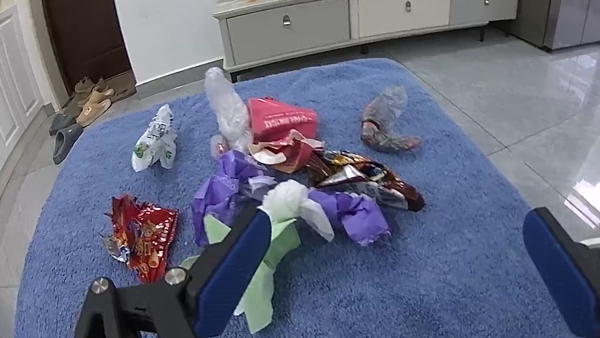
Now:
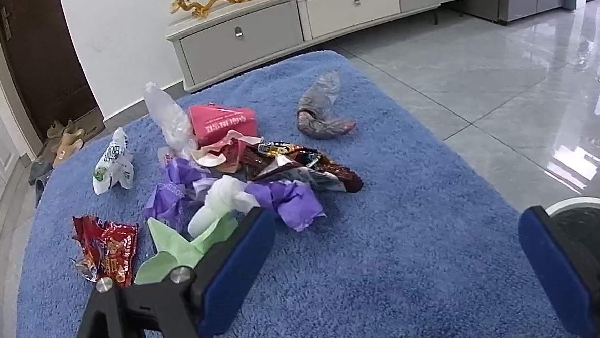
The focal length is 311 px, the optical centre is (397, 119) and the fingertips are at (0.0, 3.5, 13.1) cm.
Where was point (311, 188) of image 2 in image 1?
[377, 203]
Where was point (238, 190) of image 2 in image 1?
[305, 197]
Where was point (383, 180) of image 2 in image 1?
[444, 203]
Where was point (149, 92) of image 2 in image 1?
[212, 78]
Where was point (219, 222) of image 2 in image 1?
[285, 228]
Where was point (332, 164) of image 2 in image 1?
[399, 181]
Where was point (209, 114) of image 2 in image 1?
[270, 109]
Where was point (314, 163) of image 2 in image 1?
[378, 178]
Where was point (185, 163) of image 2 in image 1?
[241, 157]
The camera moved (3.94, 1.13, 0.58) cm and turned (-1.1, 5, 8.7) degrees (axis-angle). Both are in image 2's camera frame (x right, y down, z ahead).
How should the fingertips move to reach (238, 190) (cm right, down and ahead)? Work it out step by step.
Same point in image 1: (305, 197)
Lens distortion: too large to triangulate
Depth by eye ≈ 19.6 cm
Right of the camera ≈ -11.3 cm
Down from the camera ≈ 5.0 cm
Offset = (right, down, depth) - fingertips = (-11.3, 5.0, 19.6) - (0.0, 3.5, 13.1) = (-11.3, 1.5, 6.5) cm
Between the fingers? no
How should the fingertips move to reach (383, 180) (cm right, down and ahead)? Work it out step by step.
Same point in image 1: (444, 203)
Lens distortion: small
Without the rotation = (444, 203) rotated by (1.1, -5, -8.7) degrees = (428, 190)
Shift in x = 428 - 383 = 45 px
Pixels from centre = 428 - 397 = 31 px
Depth = (focal length * move right - pixels from centre * move ahead) / shift = (311 * 3.94 - 31 * 0.58) / 45 = (1225.34 - 17.98) / 45 = 1207.36 / 45 = 26.8 cm
Right of the camera = (x - centre x) * depth / focal length = (383 - 397) * 26.8 / 311 = -1.2 cm
Down from the camera = (y - centre y) * depth / focal length = (180 - 119) * 26.8 / 311 = 5.3 cm
Offset = (right, down, depth) - fingertips = (-1.2, 5.3, 26.8) - (0.0, 3.5, 13.1) = (-1.2, 1.8, 13.7) cm
Between the fingers? no
